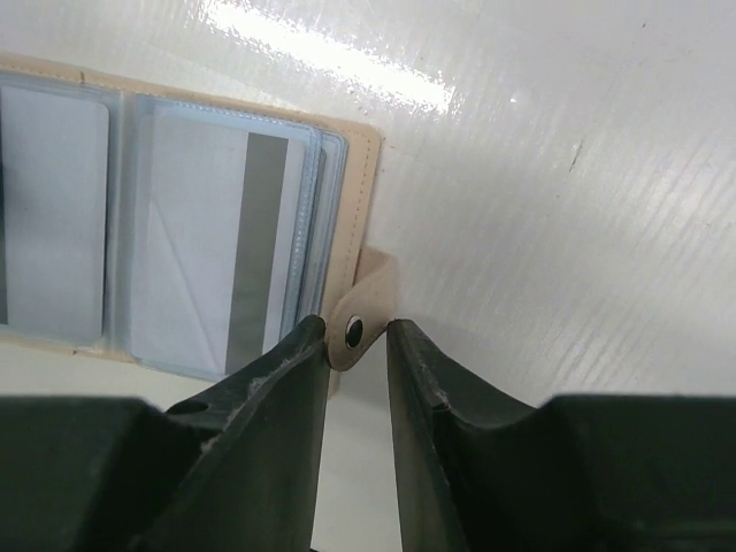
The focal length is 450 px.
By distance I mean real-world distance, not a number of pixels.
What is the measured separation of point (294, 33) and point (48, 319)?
13.7cm

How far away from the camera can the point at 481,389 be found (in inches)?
3.41

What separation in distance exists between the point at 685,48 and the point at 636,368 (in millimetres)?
112

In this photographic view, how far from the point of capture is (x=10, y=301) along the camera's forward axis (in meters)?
0.17

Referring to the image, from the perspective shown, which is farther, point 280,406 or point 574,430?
point 280,406

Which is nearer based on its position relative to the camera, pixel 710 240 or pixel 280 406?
pixel 280 406

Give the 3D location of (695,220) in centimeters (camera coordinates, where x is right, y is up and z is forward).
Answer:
(11.3, 1.9, 15.9)

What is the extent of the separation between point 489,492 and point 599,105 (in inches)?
5.65

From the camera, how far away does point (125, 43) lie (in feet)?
0.47

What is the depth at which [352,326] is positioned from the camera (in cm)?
13.7

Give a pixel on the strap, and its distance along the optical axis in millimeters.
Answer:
(374, 282), 148 millimeters

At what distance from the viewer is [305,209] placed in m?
0.15

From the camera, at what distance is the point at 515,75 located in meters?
0.15

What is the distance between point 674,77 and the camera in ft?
0.48

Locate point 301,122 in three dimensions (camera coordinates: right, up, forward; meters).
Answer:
(-0.024, 0.051, 0.150)

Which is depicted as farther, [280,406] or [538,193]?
[538,193]

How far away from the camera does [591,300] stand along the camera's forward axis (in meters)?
0.17

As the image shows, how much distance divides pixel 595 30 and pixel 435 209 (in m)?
0.07
